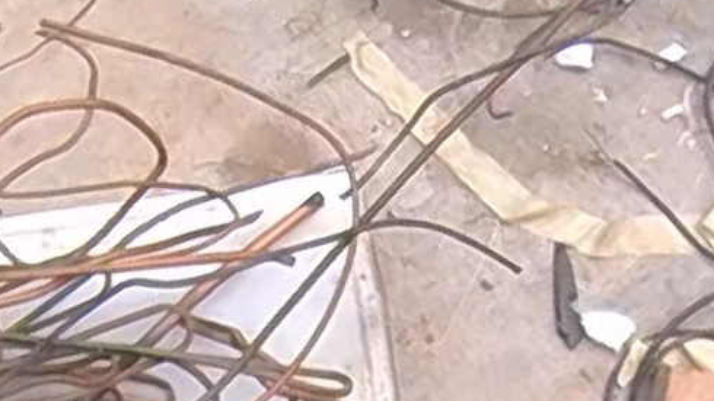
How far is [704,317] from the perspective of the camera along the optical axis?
1.30m

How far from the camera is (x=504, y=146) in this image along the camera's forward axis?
131.8 cm

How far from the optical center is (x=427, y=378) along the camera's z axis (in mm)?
1282

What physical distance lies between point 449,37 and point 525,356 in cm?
41.1

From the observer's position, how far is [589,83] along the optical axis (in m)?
1.34

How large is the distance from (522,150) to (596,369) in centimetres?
28.0

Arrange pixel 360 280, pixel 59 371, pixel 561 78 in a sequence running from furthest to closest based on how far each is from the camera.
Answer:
1. pixel 561 78
2. pixel 360 280
3. pixel 59 371

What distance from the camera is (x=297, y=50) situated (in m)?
1.34

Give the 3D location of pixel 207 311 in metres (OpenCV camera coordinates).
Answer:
(-0.175, 0.130, 1.228)

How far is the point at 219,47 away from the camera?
133.8cm

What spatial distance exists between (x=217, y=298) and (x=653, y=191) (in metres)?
0.56

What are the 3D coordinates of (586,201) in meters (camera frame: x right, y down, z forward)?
(0.285, 0.002, 1.325)

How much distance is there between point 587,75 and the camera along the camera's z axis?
1.34m

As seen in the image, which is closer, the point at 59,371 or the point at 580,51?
the point at 59,371

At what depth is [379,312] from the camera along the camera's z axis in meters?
1.20

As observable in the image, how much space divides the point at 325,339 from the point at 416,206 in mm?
223

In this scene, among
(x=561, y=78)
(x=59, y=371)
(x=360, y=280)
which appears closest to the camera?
(x=59, y=371)

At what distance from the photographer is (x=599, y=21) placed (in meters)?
1.37

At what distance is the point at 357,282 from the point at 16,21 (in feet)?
1.85

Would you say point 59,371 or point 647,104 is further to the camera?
point 647,104

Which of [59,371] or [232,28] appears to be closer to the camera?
[59,371]

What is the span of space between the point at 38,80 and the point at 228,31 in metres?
0.25

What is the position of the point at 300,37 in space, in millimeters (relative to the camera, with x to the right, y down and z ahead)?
(-72, -209, 1337)
